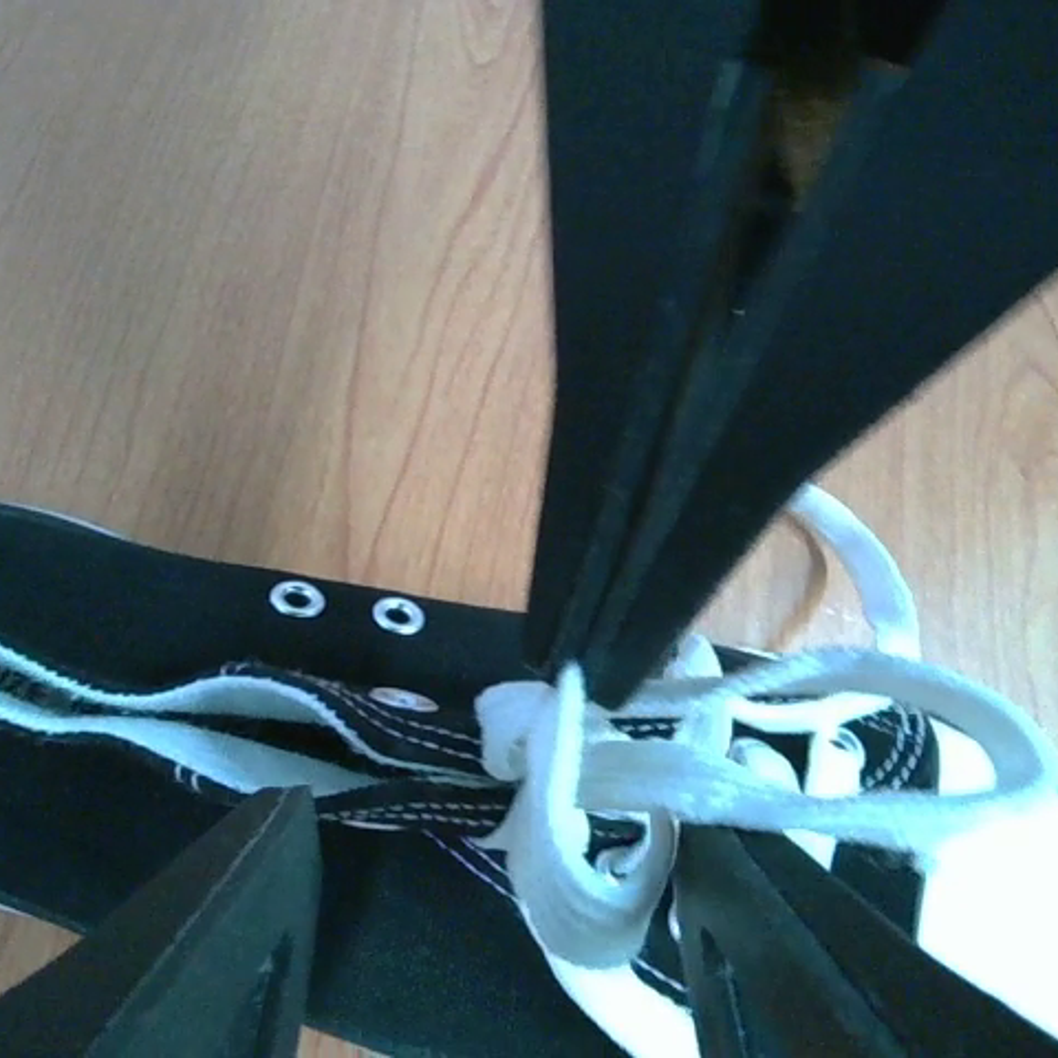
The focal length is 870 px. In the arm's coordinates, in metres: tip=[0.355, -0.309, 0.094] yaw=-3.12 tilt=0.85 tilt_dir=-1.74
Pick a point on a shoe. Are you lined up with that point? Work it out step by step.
Shoe: pixel (38, 695)
Where the gripper would land if lowered vertically: (498, 844)
Gap right in the image ≈ -0.061 m
Gap up in the image ≈ 0.021 m
Image right, in the arm's axes = (cos(yaw), sin(yaw)) = (cos(-3.12), sin(-3.12)) = (-1.000, -0.022)
Image up, in the arm's axes = (-sin(yaw), cos(yaw)) = (0.022, -1.000)
Move = gap right · image right + gap up · image up = -0.061 · (-1.000, -0.022) + 0.021 · (0.022, -1.000) = (0.061, -0.020) m
New position = tip + move = (0.355, -0.309) + (0.061, -0.020) = (0.416, -0.329) m
Distance to move = √(0.061² + (-0.020)²) = 0.064 m
Lined up (within 0.02 m)? 0.064 ≥ 0.02, so no
